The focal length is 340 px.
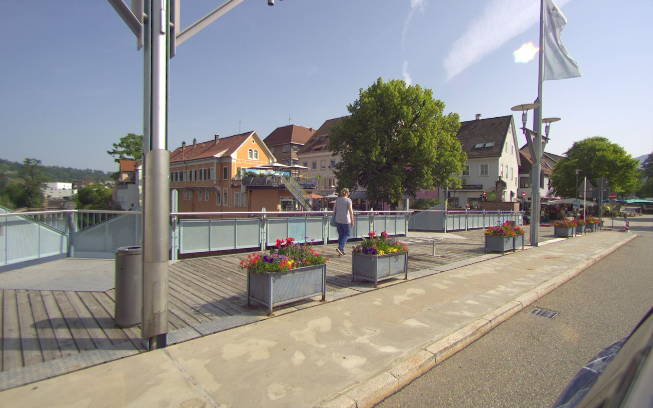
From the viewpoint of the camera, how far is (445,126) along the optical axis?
104 ft

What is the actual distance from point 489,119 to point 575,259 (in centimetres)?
4298

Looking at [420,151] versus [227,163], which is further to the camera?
[227,163]

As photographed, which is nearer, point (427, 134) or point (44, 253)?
point (44, 253)

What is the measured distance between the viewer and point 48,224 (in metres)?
6.71

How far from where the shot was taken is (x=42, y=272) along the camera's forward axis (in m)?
5.82

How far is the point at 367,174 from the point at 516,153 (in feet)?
83.8

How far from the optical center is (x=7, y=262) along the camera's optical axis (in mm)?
5875

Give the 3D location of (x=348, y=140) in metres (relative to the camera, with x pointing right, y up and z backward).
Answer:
(2.43, 5.41, -31.76)

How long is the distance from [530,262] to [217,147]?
5319cm

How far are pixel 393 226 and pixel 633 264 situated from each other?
22.2 feet

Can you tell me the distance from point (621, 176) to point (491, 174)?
1327cm

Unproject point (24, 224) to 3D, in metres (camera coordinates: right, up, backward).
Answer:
(-5.48, -0.44, -6.22)

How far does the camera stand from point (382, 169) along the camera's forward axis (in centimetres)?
3461

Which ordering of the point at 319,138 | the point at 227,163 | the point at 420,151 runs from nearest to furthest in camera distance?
the point at 420,151 → the point at 227,163 → the point at 319,138

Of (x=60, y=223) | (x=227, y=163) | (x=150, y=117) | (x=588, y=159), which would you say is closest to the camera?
(x=150, y=117)

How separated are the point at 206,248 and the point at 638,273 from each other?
984 cm

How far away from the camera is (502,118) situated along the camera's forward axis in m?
45.2

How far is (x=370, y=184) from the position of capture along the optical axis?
29.4 m

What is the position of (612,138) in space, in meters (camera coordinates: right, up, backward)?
(34.65, 7.09, -40.34)

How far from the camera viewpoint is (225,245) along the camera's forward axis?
810 centimetres

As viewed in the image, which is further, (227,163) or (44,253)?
(227,163)

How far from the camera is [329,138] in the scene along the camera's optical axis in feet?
109
